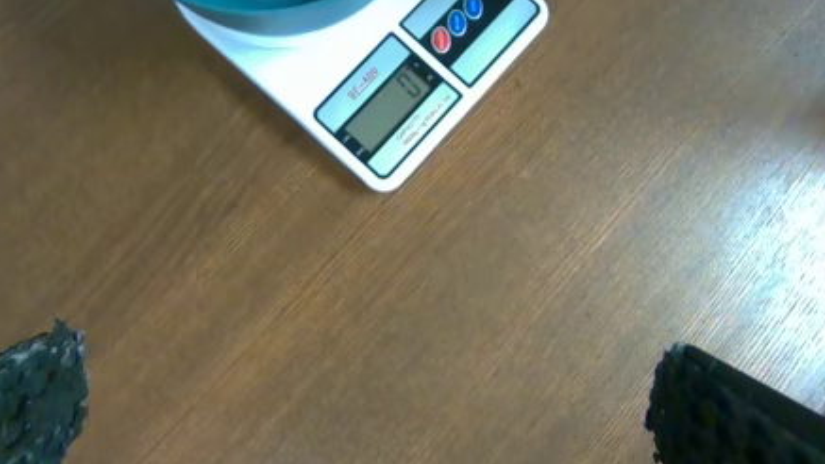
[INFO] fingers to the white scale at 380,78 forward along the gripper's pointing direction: 26.3 centimetres
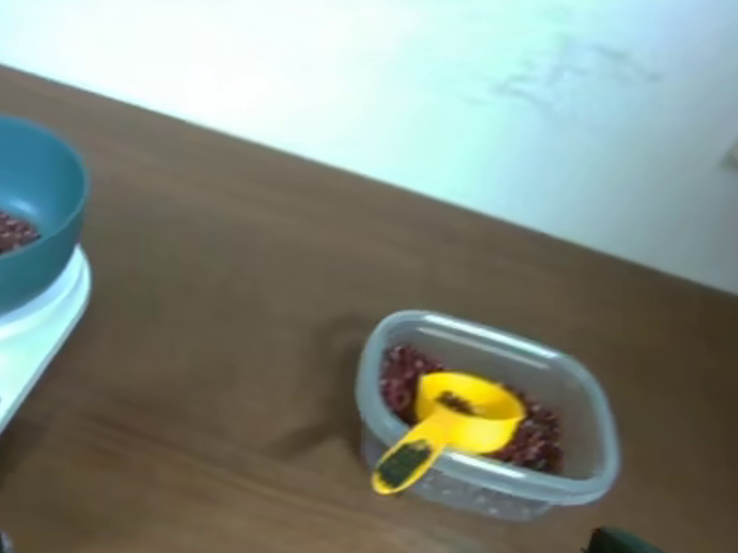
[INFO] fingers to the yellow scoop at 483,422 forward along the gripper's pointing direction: 23.1 centimetres
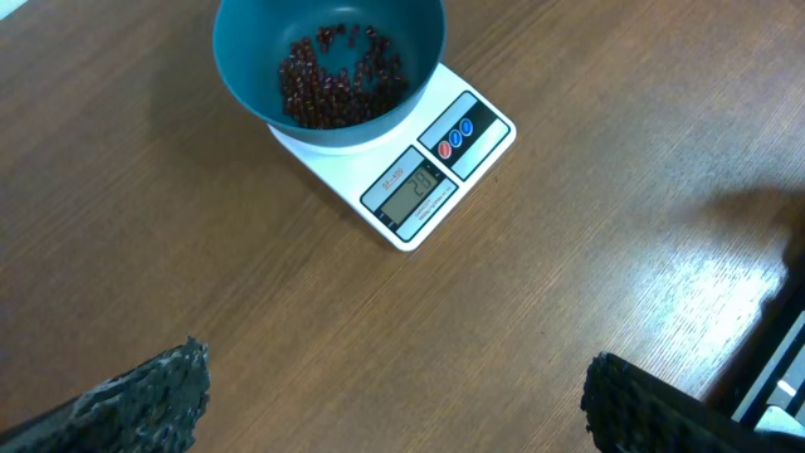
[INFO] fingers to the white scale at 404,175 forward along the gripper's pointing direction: 26.3 centimetres
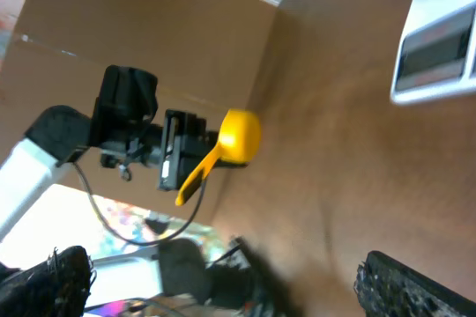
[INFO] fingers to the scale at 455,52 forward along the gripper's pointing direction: 16.5 centimetres
